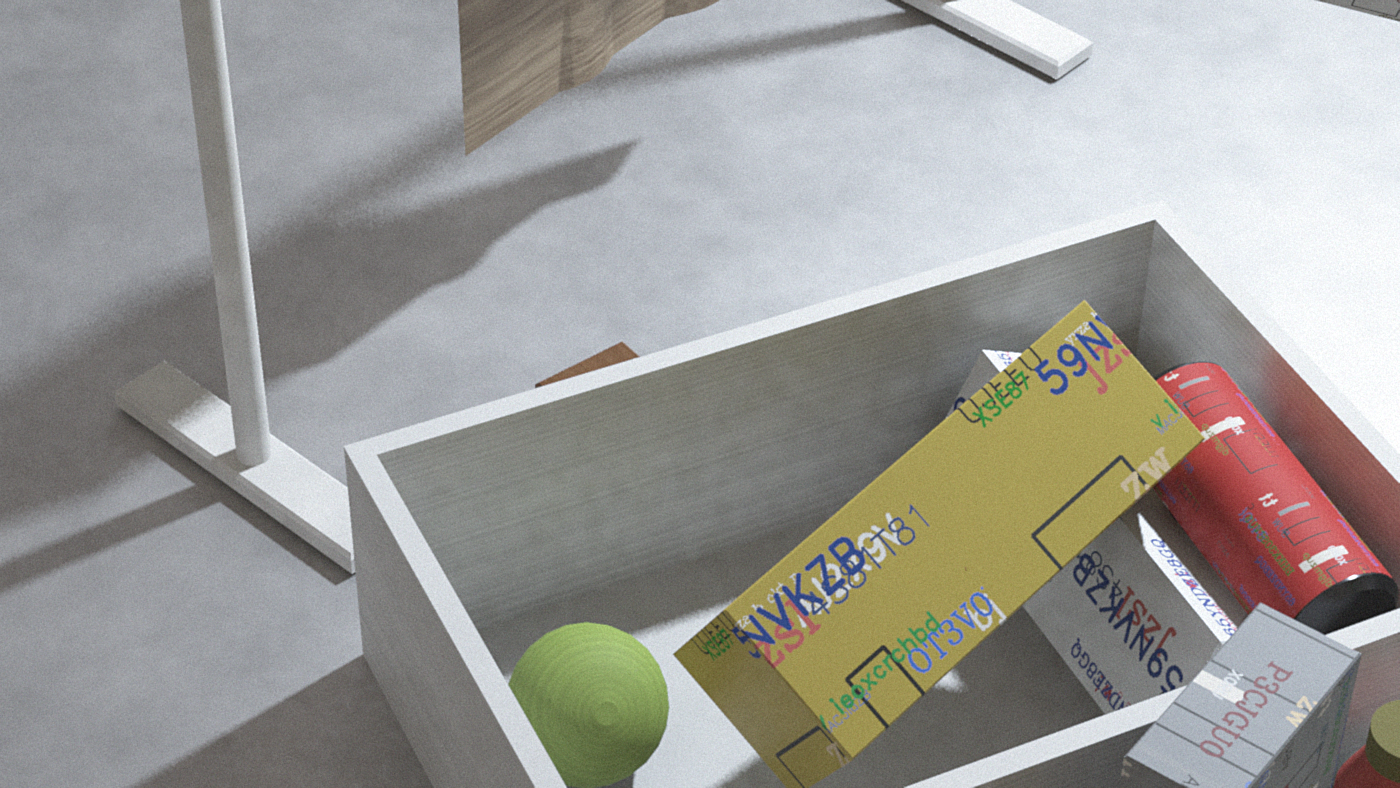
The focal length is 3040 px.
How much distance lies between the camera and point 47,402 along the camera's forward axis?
1404 millimetres

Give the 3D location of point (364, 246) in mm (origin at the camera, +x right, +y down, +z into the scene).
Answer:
(-164, -72, 1491)

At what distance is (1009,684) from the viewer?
1.275 metres

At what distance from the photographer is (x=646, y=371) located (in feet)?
4.078

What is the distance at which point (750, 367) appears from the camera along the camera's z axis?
1.267 metres

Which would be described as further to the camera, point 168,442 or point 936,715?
point 168,442

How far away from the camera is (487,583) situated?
1279 millimetres

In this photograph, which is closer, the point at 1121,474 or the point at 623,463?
the point at 1121,474

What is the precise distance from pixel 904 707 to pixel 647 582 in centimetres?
22.7

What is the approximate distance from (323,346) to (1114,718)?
0.487m

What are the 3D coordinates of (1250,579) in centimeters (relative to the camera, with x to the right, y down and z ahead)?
(21.5, 7.2, 118.8)

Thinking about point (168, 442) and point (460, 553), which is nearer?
point (460, 553)

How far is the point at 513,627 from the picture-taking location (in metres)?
1.296

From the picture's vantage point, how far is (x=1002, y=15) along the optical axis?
1.623m

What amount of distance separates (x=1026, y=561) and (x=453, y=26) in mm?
605

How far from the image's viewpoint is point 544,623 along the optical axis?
1.298 metres

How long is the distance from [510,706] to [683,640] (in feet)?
0.644
